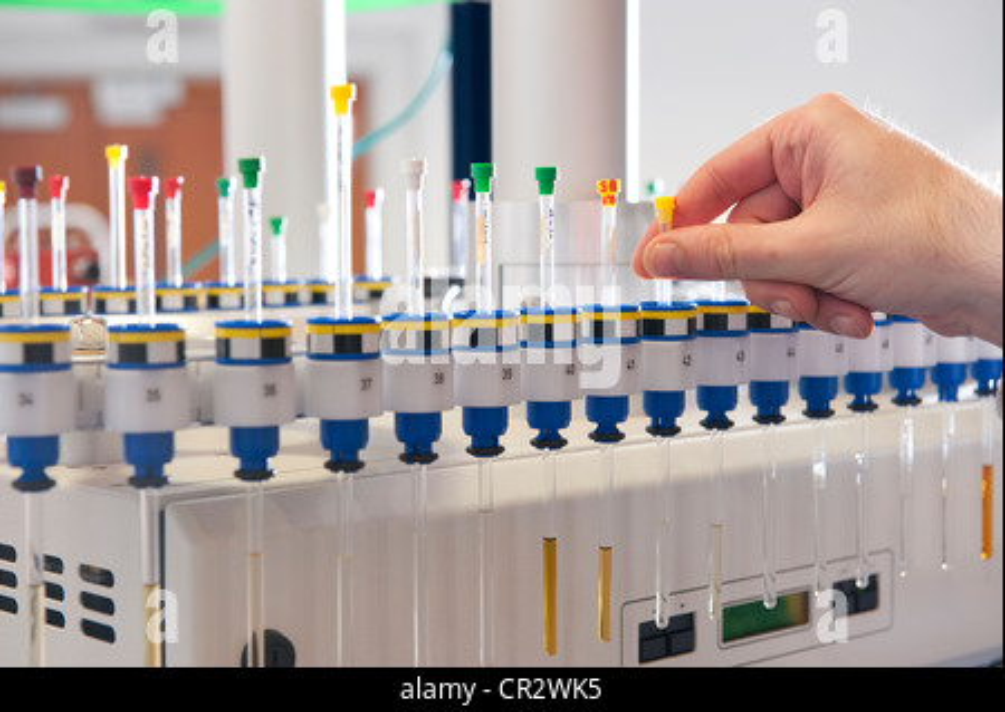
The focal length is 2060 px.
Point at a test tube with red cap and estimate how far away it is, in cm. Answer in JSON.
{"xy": [27, 239], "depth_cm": 64.4}
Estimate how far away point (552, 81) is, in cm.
81.5
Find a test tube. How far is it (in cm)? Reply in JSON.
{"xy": [548, 456], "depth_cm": 70.8}
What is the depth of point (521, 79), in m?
0.82
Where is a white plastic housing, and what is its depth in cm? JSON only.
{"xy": [253, 396], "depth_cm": 62.4}
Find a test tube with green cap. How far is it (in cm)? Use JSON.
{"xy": [253, 233], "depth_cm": 68.1}
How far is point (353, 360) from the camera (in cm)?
63.8
